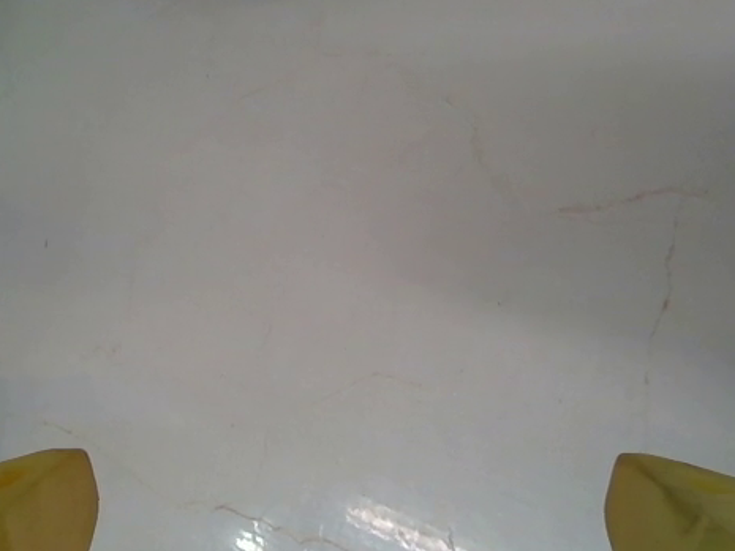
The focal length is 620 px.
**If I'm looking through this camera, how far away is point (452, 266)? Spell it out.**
twenty-three centimetres

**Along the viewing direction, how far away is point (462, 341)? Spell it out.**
twenty-two centimetres

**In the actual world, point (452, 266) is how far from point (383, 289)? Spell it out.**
three centimetres

